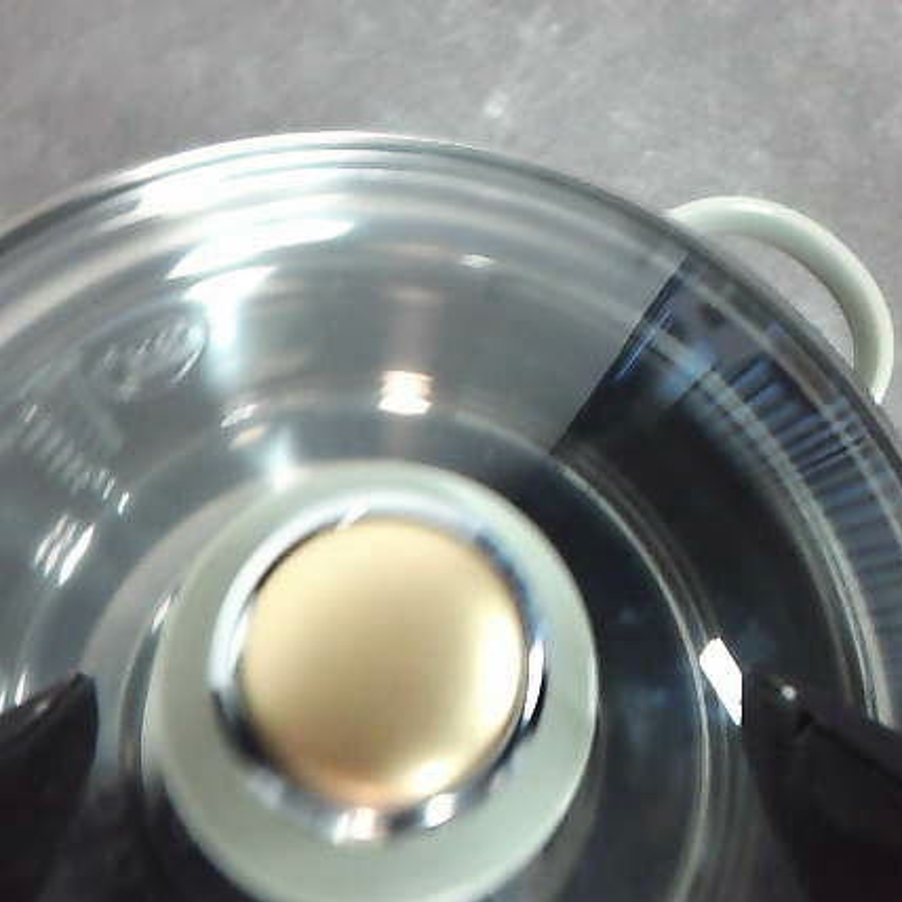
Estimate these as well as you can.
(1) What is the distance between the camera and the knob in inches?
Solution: 4.9
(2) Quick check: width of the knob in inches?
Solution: 1.5
